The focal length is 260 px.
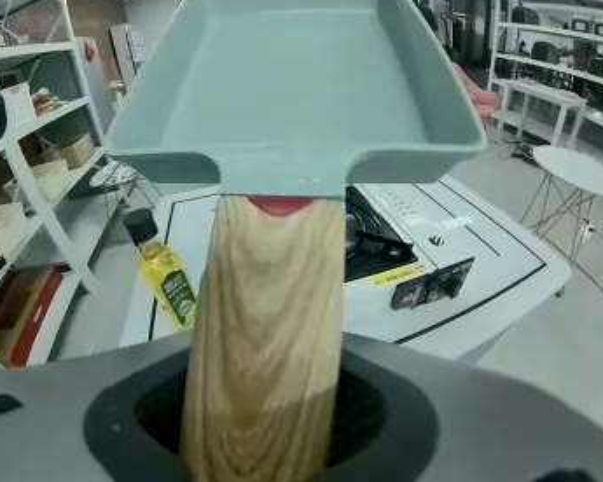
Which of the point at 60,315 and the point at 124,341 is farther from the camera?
the point at 60,315

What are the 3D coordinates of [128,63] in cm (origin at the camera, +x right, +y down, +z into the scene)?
(-276.3, -282.6, 311.4)

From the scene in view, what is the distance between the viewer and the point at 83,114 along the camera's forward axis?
1.567 meters

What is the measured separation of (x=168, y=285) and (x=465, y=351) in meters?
0.412

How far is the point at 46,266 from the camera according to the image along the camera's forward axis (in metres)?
1.153

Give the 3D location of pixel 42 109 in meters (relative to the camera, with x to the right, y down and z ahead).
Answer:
(-1.548, -0.748, 1.014)

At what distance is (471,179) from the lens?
7.270 ft

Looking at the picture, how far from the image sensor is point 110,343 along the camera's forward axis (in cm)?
119.1

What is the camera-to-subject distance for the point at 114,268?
156.8cm

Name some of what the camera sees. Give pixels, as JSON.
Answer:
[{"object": "wooden handle", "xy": [261, 316]}, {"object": "frying pan", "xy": [299, 81]}]

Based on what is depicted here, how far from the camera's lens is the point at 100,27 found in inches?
99.55

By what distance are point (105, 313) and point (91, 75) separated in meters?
2.000

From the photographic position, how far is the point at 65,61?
4.161 ft

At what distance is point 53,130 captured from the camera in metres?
1.533

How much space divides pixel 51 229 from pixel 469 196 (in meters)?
1.801

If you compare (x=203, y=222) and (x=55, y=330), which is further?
(x=55, y=330)

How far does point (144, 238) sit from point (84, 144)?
1888mm

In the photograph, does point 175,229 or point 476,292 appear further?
point 175,229
